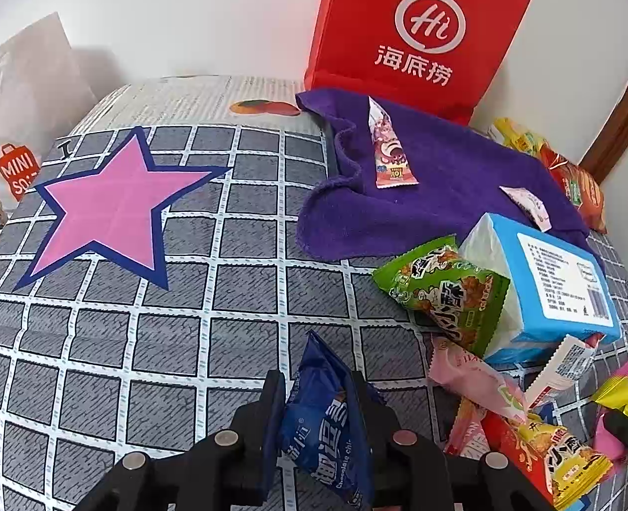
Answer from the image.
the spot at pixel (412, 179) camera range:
26 cm.
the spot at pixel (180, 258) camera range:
18 cm.
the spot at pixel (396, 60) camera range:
30 cm.
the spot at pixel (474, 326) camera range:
16 cm.
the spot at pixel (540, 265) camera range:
16 cm.
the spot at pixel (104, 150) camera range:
24 cm.
